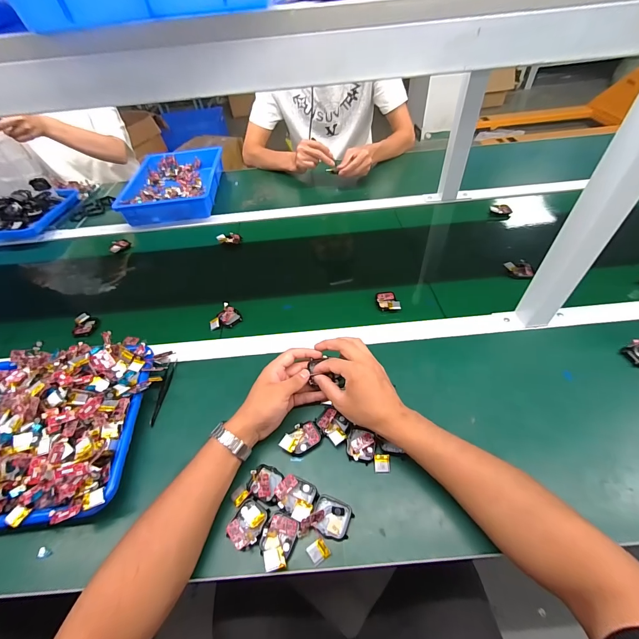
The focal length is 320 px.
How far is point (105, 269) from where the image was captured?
3.532 ft

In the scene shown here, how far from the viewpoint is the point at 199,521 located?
0.350 meters

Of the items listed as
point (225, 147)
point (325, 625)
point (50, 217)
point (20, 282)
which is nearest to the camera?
point (325, 625)

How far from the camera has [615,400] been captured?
0.443 meters

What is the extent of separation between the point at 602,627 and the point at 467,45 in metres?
0.504

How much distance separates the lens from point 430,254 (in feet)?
3.094

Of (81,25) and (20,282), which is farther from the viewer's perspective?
(20,282)

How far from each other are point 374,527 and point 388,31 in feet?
1.644

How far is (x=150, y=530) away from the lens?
1.074ft

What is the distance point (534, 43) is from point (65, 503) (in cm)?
70.0

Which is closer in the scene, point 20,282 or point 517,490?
point 517,490

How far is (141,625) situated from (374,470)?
0.907ft

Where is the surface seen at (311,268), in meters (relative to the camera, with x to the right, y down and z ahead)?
(-0.032, -0.204, 1.276)

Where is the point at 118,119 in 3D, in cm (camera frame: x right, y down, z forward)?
(-64.8, -64.6, 102.6)

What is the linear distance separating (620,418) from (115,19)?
701 mm

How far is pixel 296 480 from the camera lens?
399 mm

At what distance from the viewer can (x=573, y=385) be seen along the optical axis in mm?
460

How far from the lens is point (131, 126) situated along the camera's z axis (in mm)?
2110

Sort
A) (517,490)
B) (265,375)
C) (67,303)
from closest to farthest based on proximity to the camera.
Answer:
(517,490), (265,375), (67,303)

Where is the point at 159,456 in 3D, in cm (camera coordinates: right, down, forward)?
(-23.3, 20.0, 46.3)

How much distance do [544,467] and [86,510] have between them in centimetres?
55.7

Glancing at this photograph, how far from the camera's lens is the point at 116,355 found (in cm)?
50.4

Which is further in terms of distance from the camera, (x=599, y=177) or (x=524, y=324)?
(x=524, y=324)
